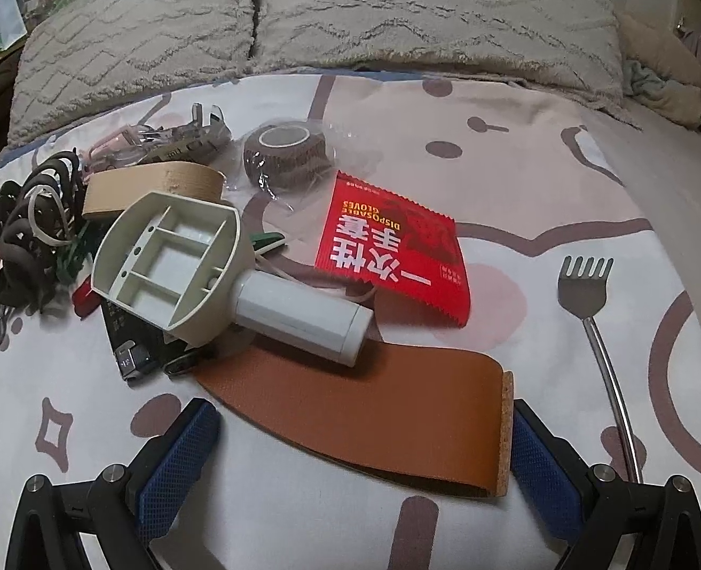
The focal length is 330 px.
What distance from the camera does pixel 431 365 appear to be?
97 millimetres

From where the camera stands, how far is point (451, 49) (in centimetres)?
37.0

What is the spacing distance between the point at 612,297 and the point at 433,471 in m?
0.11

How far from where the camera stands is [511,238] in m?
0.14

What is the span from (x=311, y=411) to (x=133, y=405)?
70 mm

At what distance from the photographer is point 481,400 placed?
8.5 cm

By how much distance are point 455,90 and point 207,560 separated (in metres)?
0.32

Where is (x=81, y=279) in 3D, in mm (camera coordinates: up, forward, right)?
(6, 130, -141)

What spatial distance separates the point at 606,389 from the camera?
0.289 feet

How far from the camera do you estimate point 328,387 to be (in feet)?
0.32

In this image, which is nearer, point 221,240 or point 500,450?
point 500,450

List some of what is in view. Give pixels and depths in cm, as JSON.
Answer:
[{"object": "lint-roller handle", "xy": [229, 276], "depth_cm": 9.5}, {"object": "back scratcher", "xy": [595, 325], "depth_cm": 10.5}, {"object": "red crinkle-edged foil packet", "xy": [388, 250], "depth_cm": 11.5}, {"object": "leather strip", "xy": [384, 415], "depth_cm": 8.8}]

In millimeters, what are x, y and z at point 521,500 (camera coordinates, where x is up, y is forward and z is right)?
(-62, 71, 50)

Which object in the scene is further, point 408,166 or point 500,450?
point 408,166

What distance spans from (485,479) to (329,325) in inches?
2.42

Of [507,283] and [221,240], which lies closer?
[221,240]

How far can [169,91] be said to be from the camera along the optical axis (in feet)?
1.33

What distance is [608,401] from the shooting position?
0.09 metres
